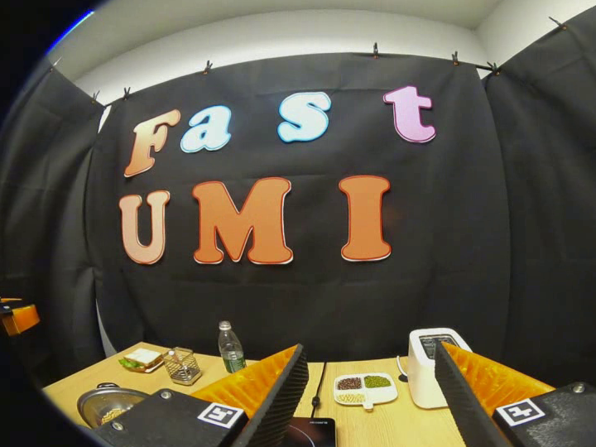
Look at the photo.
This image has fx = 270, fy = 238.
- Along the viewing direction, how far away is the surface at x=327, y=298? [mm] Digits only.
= 873
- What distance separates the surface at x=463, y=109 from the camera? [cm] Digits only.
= 85.3
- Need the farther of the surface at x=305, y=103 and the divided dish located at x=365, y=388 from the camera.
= surface at x=305, y=103
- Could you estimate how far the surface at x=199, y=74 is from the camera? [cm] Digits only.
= 100.2
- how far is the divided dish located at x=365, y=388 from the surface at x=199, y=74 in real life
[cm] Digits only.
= 149.3
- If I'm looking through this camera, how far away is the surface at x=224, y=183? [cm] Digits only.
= 92.8
